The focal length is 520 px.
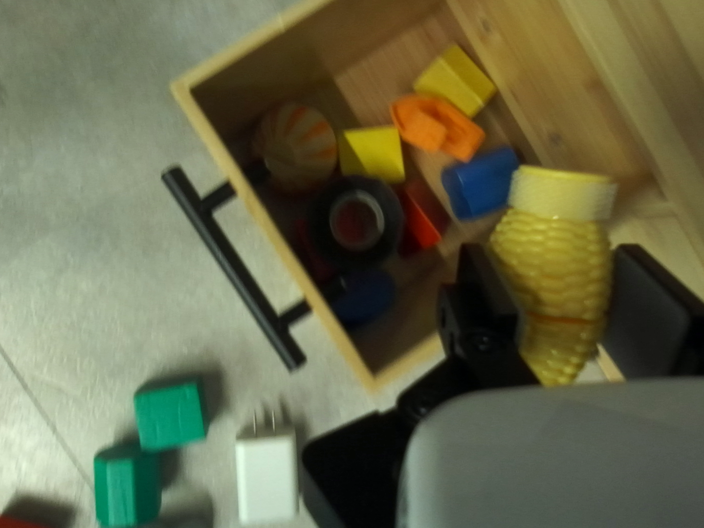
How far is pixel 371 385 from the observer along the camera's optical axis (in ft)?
0.749

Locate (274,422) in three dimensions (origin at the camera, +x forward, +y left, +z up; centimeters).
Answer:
(36.7, 5.5, -11.2)

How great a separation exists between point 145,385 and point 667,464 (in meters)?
0.342

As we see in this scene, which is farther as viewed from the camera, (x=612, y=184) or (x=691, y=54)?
(x=691, y=54)

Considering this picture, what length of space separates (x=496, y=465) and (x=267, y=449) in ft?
0.978

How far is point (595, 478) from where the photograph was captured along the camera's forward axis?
0.223 ft

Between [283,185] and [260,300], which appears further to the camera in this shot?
[283,185]

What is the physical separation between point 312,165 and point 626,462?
0.267 m

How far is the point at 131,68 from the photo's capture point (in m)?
0.349

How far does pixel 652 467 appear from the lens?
0.227 feet

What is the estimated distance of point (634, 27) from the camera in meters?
0.233

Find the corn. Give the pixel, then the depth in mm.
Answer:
(556, 260), 145 mm

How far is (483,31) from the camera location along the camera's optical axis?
0.324m

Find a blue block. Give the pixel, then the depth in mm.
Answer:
(481,184), 331 mm

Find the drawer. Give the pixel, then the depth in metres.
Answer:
[262,220], 0.223 metres

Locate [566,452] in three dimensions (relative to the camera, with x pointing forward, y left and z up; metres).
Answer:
(0.072, -0.029, -0.026)

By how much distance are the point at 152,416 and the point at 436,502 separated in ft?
0.988

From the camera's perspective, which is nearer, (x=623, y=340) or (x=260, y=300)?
(x=623, y=340)

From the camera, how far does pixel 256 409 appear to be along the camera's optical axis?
0.365m

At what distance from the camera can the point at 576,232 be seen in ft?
0.480
